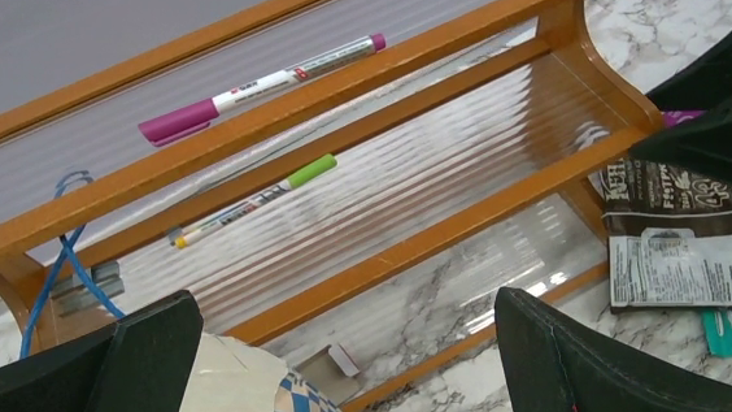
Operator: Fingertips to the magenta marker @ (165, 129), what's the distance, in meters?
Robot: approx 0.176m
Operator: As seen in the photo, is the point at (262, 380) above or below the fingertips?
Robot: below
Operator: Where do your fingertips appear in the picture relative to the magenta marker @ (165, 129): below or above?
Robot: below
